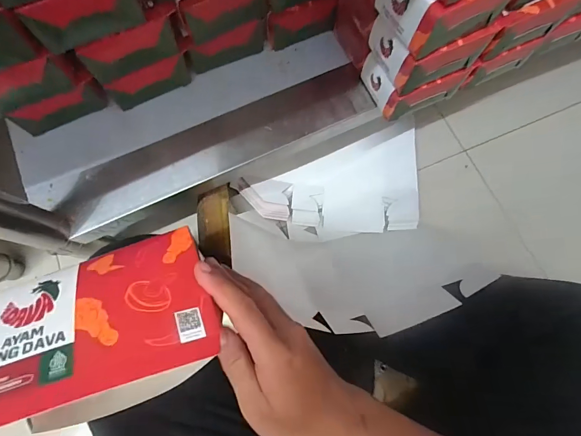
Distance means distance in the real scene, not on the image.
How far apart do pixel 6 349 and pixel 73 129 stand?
350 millimetres

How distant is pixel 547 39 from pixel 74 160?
690 mm

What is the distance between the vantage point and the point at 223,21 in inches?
17.15

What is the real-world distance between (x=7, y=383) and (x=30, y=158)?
364mm

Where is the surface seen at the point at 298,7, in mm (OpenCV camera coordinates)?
(12, -299, 476)

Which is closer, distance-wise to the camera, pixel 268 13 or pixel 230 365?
pixel 230 365

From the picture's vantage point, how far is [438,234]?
0.63m

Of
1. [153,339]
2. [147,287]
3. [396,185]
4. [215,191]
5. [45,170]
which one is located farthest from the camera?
[396,185]

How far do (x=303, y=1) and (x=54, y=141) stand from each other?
0.40m

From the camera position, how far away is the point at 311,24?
1.690 ft

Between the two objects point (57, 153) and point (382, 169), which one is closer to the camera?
point (57, 153)

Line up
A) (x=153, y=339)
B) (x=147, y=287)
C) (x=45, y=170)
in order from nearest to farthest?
(x=153, y=339)
(x=147, y=287)
(x=45, y=170)

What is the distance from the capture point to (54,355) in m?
0.23

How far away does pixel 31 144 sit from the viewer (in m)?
0.46

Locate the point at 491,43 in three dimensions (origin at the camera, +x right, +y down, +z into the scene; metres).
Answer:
(0.246, -0.215, 0.423)

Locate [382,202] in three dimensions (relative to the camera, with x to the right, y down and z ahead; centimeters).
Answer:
(16.7, -3.0, 63.9)

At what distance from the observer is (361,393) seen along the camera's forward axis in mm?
317

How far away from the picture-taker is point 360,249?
60.1 centimetres

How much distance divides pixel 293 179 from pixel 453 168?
33.6 cm

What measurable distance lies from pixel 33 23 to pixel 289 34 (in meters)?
0.33

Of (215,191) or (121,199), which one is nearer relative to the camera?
(121,199)

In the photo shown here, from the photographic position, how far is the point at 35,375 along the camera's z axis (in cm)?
21.8

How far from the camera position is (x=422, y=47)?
359mm
